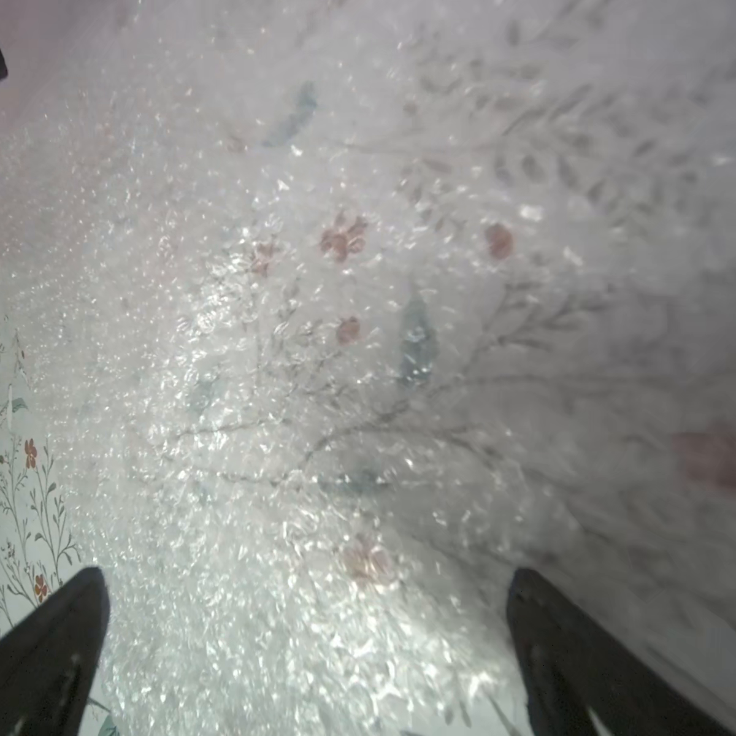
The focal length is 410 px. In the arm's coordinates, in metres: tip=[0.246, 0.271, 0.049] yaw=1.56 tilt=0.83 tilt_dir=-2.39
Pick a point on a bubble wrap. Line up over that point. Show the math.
Bubble wrap: at (450, 282)
Where the gripper would land: (383, 552)
Gap right in the image ≈ 0.023 m
Gap up in the image ≈ 0.073 m
Image right, in the arm's axes = (cos(yaw), sin(yaw)) = (cos(1.56), sin(1.56)) = (0.011, 1.000)
Image up, in the arm's axes = (-sin(yaw), cos(yaw)) = (-1.000, 0.011)
Move = gap right × image right + gap up × image up = 0.023 × (0.011, 1.000) + 0.073 × (-1.000, 0.011) = (-0.073, 0.024) m
New position = tip + move = (0.246, 0.271) + (-0.073, 0.024) = (0.173, 0.295) m
Distance to move = √((-0.073)² + 0.024²) = 0.077 m
Lined up already (within 0.02 m)? 0.077 ≥ 0.02, so no
